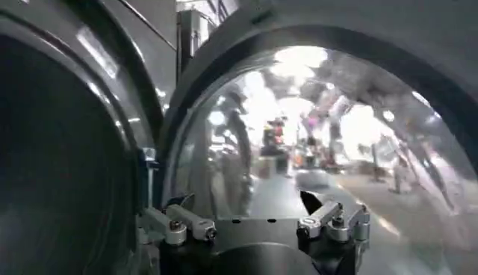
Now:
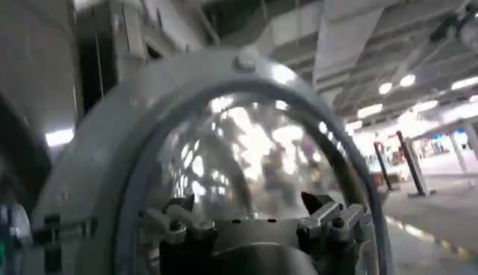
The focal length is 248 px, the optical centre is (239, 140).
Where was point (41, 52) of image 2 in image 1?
[159, 62]
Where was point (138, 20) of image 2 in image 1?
[205, 27]
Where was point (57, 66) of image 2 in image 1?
[164, 69]
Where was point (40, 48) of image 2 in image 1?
[159, 60]
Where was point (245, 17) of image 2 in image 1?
out of view
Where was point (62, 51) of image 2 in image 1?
[166, 58]
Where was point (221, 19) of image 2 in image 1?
out of view
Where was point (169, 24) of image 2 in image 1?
out of view
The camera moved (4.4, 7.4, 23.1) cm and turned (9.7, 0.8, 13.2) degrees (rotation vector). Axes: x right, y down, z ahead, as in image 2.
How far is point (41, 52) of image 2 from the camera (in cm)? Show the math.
In image 1: (159, 62)
Lens distortion: small
Without the rotation = (159, 62) rotated by (-9.7, -0.8, -13.2) degrees = (147, 125)
Shift in x = 147 - 41 = 106 px
Pixels from centre = 147 - 239 = -92 px
Depth = (focal length · move right - pixels from centre · move ahead) / shift = (248 · 4.4 - (-92) · 23.1) / 106 = (1091.2 - (-2125.2)) / 106 = 3216.4 / 106 = 30.3 cm
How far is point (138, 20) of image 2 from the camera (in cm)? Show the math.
In image 1: (205, 27)
Lens distortion: small
Without the rotation = (205, 27) rotated by (-9.7, -0.8, -13.2) degrees = (185, 84)
Shift in y = 84 - 20 = 64 px
Pixels from centre = 84 - 140 = -56 px
Depth = (focal length · move down - pixels from centre · move ahead) / shift = (248 · 7.4 - (-56) · 23.1) / 64 = (1835.2 - (-1293.6)) / 64 = 3128.8 / 64 = 48.9 cm
